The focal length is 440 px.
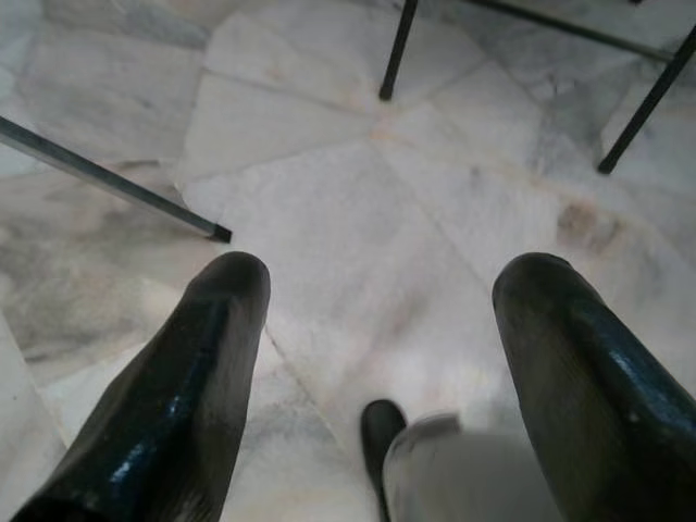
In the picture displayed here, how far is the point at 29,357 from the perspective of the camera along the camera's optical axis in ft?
1.937

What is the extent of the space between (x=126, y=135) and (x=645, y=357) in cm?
79.7

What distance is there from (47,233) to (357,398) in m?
0.517

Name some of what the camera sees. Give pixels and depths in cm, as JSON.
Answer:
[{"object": "marble floor", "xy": [359, 196], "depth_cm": 70.1}]

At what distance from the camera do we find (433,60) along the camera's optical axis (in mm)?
813

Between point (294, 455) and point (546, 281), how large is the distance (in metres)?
0.564

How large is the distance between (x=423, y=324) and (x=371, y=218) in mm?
183

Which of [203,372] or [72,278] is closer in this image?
[203,372]

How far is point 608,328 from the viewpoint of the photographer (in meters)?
0.068

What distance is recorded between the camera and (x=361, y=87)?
30.55 inches

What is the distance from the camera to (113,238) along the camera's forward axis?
649 millimetres

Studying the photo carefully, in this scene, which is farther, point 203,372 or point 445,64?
point 445,64

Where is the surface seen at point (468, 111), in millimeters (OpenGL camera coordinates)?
(209, 266, -776)

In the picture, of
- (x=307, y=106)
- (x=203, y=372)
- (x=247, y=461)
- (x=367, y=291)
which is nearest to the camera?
(x=203, y=372)

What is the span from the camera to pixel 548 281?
0.084 meters

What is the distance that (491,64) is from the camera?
82.2cm

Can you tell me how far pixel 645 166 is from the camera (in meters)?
0.761

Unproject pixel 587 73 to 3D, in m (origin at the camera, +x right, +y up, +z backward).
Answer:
(0.451, 0.358, -0.828)
